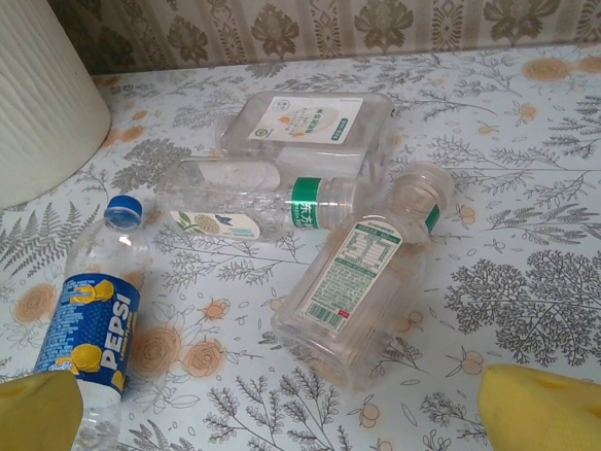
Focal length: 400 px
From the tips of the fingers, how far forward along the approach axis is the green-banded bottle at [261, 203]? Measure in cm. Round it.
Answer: 21 centimeters
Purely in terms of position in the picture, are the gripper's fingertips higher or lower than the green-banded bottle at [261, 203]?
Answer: lower
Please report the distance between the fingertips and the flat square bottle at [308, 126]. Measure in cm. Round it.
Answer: 28 centimeters
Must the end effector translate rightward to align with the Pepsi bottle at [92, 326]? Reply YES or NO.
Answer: NO
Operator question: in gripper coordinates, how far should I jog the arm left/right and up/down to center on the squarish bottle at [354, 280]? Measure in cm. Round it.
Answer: 4 centimeters right, then 5 centimeters down
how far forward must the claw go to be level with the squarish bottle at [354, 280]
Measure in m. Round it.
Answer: 0.13 meters
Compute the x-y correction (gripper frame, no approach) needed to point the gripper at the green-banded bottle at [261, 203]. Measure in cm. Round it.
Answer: 1 centimeter left; 4 centimeters down
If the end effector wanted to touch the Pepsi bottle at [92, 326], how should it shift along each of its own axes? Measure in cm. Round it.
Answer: 12 centimeters left, then 9 centimeters down, then 14 centimeters forward
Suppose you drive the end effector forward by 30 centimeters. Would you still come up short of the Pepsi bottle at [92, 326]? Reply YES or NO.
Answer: NO
